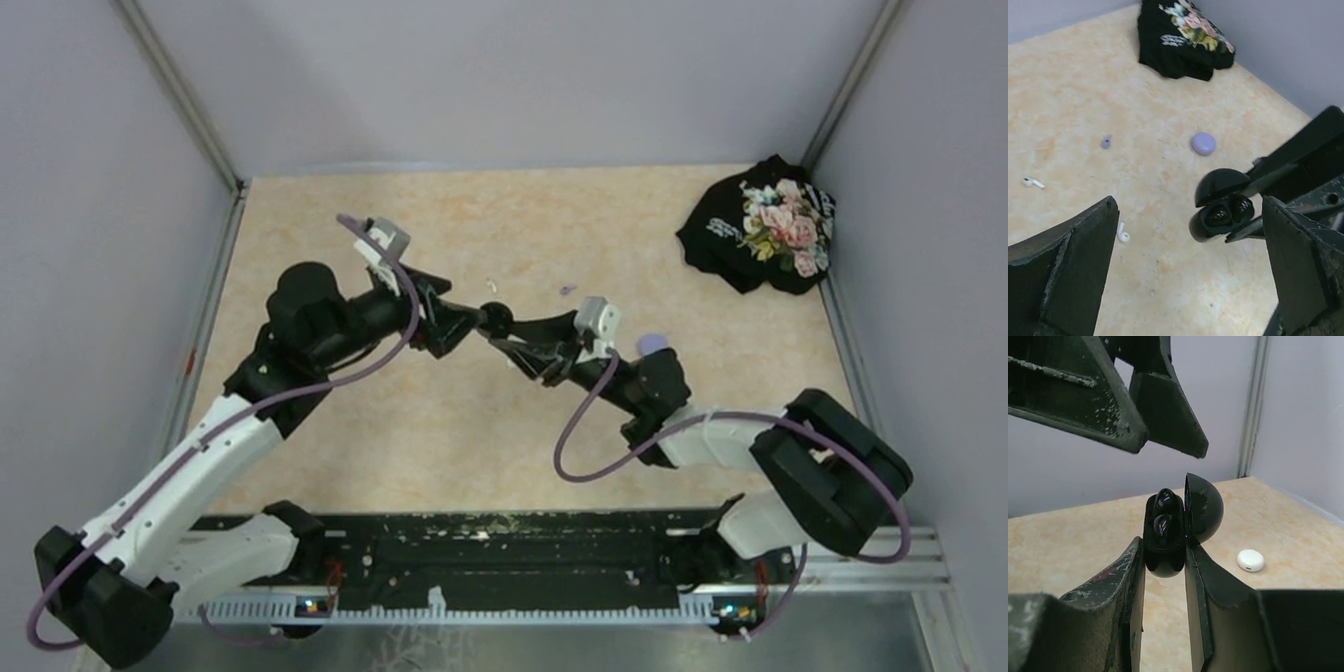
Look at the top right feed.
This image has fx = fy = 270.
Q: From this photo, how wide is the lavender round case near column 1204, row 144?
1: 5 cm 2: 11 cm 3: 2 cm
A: 1
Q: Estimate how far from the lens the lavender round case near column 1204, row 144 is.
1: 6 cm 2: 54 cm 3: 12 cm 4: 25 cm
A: 2
